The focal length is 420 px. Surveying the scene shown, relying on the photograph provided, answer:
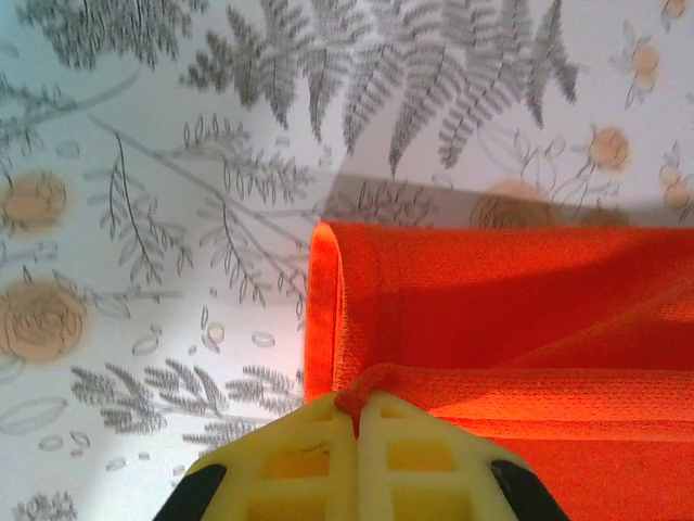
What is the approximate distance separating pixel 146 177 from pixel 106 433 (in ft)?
0.288

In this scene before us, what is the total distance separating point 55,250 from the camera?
0.139 metres

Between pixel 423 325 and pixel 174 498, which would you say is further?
pixel 423 325

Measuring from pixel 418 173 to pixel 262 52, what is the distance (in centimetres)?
7.3

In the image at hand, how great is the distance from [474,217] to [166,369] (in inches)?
4.98

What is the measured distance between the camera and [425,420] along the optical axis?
7.7 centimetres

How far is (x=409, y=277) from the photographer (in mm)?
126

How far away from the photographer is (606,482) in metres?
0.145

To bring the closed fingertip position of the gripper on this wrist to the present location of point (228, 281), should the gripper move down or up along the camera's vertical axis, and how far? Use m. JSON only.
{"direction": "up", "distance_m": 0.027}

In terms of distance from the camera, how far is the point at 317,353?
0.485 ft

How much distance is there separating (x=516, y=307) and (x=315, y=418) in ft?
0.280

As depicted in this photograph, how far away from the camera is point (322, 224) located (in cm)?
14.7

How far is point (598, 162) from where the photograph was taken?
0.582 feet

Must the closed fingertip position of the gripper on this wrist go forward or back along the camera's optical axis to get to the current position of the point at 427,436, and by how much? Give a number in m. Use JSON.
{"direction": "back", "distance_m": 0.022}

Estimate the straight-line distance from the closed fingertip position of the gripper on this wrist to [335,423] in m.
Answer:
0.018

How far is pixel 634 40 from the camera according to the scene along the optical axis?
18.3 cm

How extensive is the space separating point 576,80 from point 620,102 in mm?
23

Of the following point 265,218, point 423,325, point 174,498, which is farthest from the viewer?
point 265,218

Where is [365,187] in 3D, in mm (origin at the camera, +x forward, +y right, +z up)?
(159, 6, 28)

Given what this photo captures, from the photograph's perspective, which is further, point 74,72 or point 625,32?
point 625,32

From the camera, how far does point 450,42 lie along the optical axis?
167mm

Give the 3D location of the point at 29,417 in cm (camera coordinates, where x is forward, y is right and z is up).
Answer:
(13.6, -10.5, -5.1)

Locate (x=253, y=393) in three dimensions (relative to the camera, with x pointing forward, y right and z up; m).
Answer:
(0.149, -0.035, -0.047)

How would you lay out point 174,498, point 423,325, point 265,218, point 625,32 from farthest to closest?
1. point 625,32
2. point 265,218
3. point 423,325
4. point 174,498

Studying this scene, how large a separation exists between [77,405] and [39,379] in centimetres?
1.5

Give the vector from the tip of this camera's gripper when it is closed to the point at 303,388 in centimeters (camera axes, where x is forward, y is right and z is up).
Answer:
(5.9, -1.9, -1.1)

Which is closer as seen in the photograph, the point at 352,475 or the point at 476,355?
the point at 352,475
